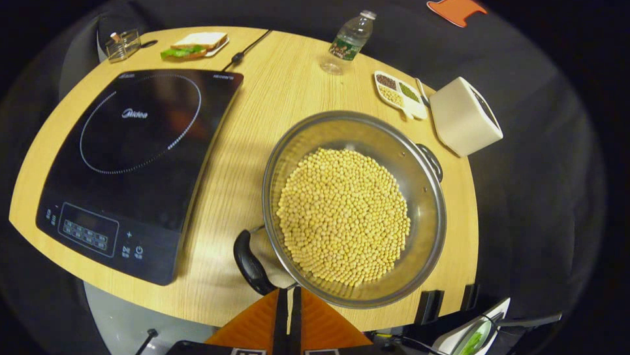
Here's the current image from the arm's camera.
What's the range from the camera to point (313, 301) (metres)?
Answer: Approx. 0.109 m
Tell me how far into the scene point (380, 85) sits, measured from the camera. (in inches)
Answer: Approx. 17.1 in
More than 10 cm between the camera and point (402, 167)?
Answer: Yes
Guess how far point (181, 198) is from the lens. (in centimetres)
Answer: Approx. 17.5 cm
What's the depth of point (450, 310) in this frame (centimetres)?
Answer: Approx. 28.3 cm
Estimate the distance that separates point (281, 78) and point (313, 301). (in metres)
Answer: Approx. 0.397 m
